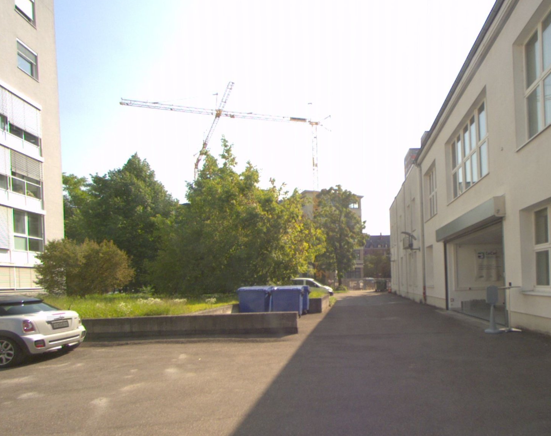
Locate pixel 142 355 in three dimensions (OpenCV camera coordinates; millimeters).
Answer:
(-2982, 3235, 8526)

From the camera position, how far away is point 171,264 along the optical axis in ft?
61.7

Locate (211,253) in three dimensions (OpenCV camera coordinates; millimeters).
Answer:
(-3002, 1878, 18664)

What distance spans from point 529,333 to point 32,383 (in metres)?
10.3

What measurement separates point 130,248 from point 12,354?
88.6 feet

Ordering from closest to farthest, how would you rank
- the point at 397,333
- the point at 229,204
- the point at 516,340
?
the point at 516,340
the point at 397,333
the point at 229,204

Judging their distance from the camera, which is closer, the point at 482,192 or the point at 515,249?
the point at 515,249

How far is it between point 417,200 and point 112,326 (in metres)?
17.3

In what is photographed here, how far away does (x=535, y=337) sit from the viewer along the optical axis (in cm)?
671

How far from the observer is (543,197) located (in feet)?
22.0

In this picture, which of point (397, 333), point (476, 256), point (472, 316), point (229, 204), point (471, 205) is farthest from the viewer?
point (229, 204)

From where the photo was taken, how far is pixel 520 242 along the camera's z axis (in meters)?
7.62

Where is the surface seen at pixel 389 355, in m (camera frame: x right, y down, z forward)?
(2.36, 2.82, 6.54)

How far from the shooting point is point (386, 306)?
19411mm

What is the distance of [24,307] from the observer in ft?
27.7

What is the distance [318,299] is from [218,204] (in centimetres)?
680

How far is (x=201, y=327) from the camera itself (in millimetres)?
9416

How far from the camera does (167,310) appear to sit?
10.4 metres

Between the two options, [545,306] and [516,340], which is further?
[516,340]

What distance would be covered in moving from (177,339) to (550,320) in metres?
9.08

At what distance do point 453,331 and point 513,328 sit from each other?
1693mm

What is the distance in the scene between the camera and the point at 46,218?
24.3 metres
